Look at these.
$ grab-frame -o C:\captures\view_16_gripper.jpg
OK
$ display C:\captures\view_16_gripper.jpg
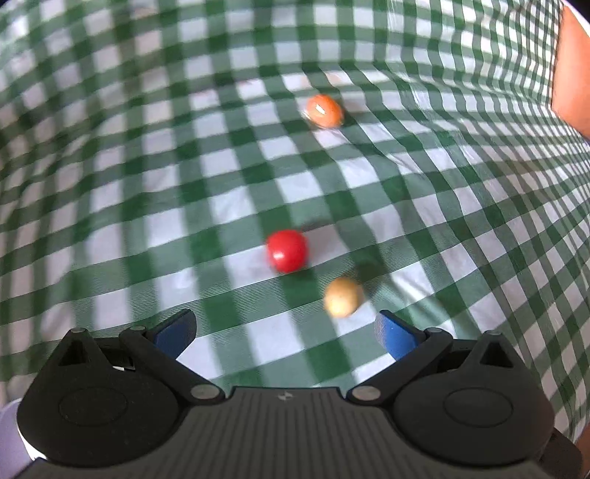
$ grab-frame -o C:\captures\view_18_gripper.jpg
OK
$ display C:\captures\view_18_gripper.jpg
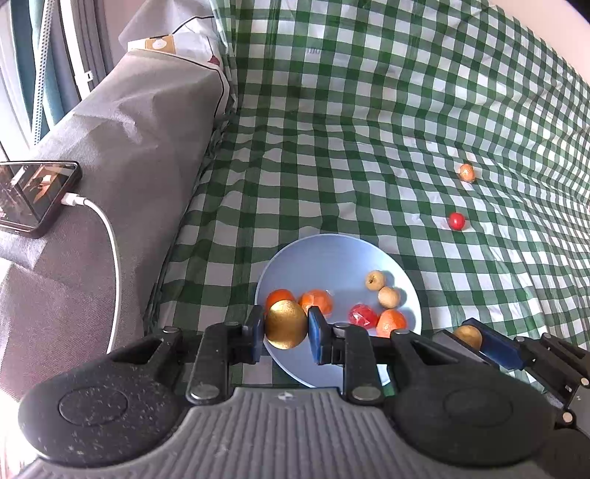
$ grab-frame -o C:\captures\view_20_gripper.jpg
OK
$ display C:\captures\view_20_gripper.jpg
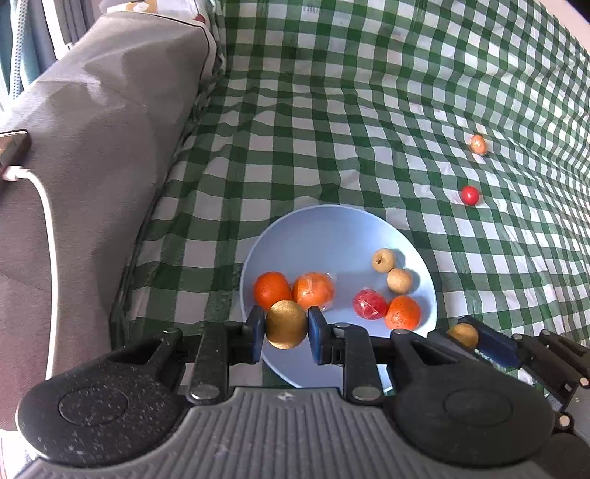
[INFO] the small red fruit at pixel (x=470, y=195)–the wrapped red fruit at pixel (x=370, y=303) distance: 271 mm
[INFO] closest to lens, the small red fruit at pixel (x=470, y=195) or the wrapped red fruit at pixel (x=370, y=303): the wrapped red fruit
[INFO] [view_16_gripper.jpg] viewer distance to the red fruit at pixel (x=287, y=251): 193 mm
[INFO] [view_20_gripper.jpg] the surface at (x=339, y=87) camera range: 459 mm
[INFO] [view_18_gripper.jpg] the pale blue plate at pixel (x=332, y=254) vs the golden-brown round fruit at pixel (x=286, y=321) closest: the golden-brown round fruit
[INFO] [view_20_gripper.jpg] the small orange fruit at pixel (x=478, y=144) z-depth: 423 mm
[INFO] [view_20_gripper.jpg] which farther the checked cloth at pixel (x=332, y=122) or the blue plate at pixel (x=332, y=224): the checked cloth
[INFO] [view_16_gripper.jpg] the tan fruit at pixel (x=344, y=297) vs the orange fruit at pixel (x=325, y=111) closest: the tan fruit
